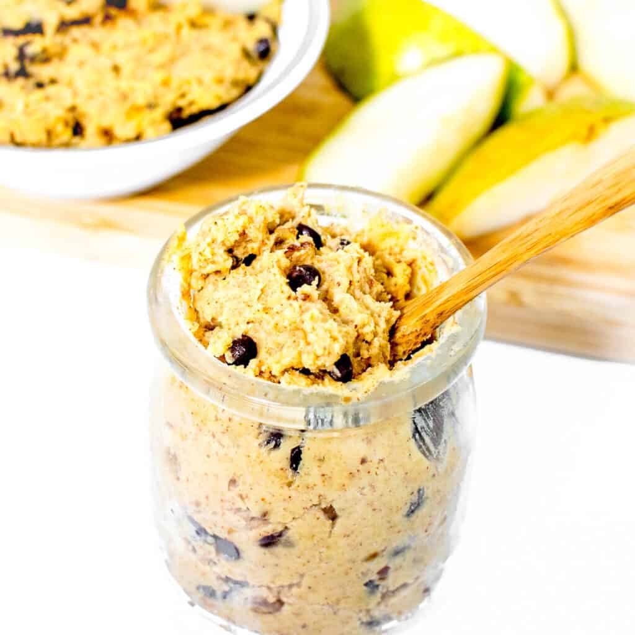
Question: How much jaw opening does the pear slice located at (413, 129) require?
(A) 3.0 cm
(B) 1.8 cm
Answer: (A) 3.0 cm

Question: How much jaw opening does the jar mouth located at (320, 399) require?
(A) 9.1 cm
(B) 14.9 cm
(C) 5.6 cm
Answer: (C) 5.6 cm

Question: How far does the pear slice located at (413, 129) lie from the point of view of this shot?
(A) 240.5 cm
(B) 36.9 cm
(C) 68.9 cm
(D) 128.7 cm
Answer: (B) 36.9 cm

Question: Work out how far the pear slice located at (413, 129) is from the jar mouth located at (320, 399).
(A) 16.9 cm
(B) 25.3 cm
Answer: (A) 16.9 cm

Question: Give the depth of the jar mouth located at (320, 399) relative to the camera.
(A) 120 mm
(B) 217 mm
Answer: (B) 217 mm

